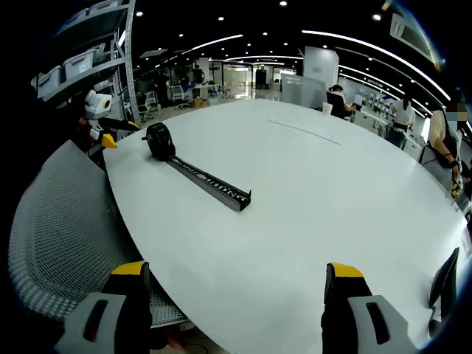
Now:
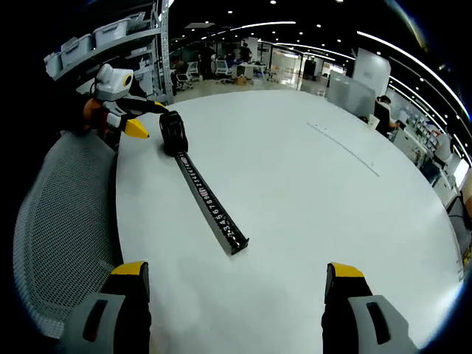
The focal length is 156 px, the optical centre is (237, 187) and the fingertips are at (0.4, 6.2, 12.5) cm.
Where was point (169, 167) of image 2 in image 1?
[163, 168]
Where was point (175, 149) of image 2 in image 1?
[165, 154]
